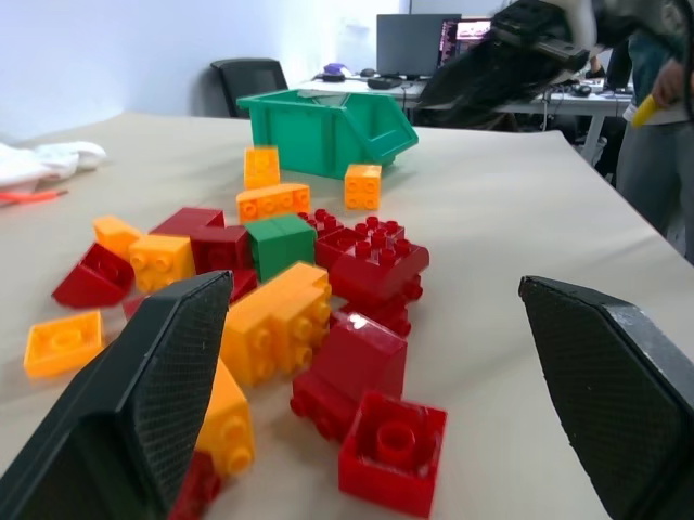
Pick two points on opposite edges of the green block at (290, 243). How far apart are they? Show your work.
Physical span ≈ 4.4 cm
Endpoints: (251, 253), (316, 238)
Span in the image = √((316 - 251)² + (253 - 238)²) = 67 px
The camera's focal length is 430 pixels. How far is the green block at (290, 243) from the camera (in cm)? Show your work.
Depth = focal length × physical span / span in the image = 430 × 4.4 / 67 = 28.2 cm
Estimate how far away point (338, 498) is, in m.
0.16
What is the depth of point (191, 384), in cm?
7.6
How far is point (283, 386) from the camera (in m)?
0.21
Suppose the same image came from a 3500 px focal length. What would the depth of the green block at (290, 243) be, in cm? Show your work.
Depth = focal length × physical span / span in the image = 3500 × 4.4 / 67 = 229.9 cm
